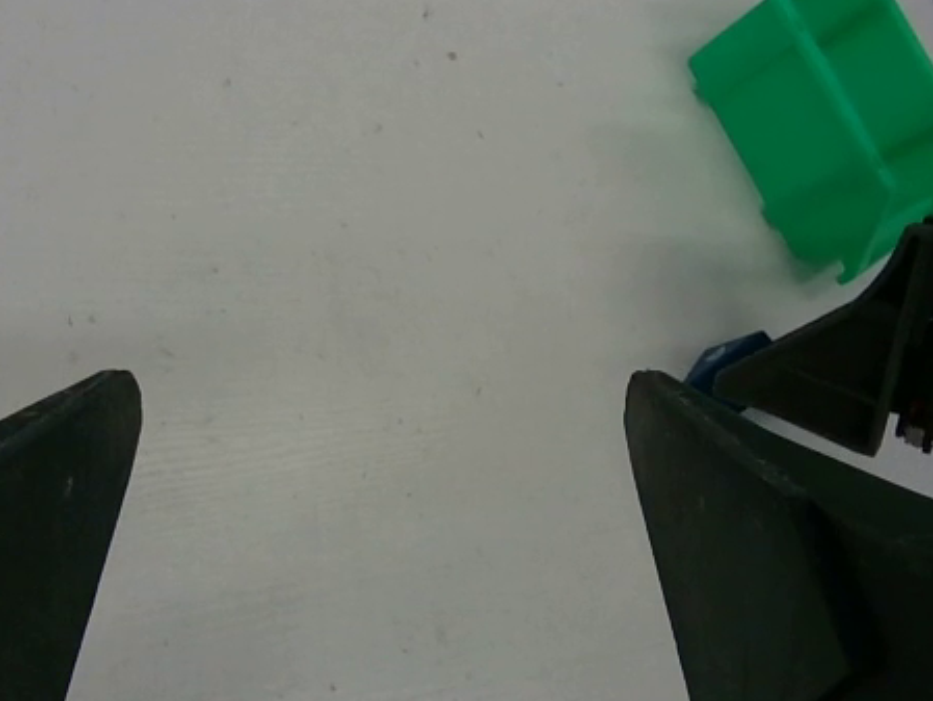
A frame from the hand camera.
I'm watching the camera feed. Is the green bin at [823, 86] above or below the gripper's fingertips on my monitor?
In the picture, the green bin at [823, 86] is above the gripper's fingertips.

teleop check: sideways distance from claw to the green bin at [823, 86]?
The arm's lateral step to align the jaws with the green bin is 24.4 centimetres to the right.

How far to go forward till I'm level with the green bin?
The green bin lies ahead of the gripper tips, along the gripper axis, by 31.6 centimetres.

